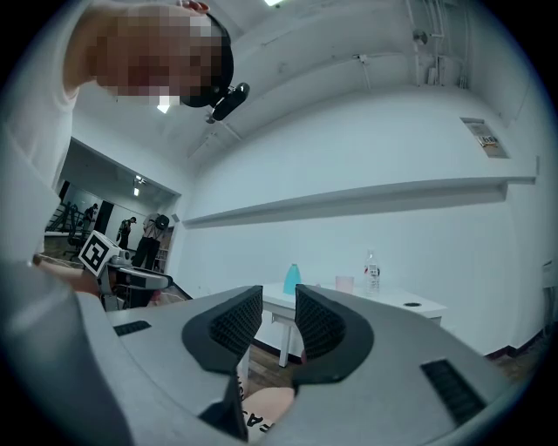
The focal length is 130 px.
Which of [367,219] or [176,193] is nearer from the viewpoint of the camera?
[367,219]

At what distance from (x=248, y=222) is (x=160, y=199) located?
162.84 inches

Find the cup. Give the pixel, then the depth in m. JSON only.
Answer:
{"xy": [346, 284], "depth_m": 0.474}

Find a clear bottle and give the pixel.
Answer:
[374,271]

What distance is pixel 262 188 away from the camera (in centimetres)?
155.4

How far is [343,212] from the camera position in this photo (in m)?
1.111

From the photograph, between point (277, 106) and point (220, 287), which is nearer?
point (220, 287)

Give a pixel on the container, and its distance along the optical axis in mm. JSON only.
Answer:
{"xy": [291, 279], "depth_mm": 597}

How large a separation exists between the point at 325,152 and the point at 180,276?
340.2 cm

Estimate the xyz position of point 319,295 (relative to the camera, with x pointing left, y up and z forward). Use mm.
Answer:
(-33, -58, 90)

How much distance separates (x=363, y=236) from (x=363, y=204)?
288 millimetres

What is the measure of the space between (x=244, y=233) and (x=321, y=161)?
1247 millimetres

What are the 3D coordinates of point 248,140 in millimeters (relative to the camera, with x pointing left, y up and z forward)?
(518, 1512, 2273)

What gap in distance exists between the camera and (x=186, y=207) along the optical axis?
293.2 centimetres

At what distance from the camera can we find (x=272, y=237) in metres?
1.435

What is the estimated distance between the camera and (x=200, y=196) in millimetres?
2568

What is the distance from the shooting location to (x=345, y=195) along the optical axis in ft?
3.523

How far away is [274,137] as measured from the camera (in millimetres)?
1846

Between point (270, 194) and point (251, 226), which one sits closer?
point (270, 194)

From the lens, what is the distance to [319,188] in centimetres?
114.1
